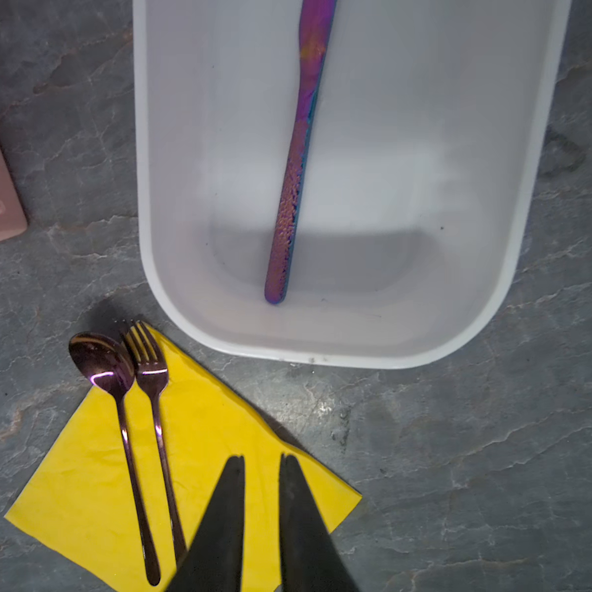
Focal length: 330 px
Prompt: A sideways reach starts at the knife at [296, 169] and ends at the spoon at [102, 358]. Which image direction is that, left or right?
Response: left

Prompt: Would at least one of these be false in the camera view: 'the spoon at [102, 358] is left of the gripper', 'the gripper is right of the spoon at [102, 358]'?
Response: no

Prompt: If this image were mirrored top-to-bottom, would the knife at [296, 169] then be to the right or left of the fork at [145, 353]?
Response: right

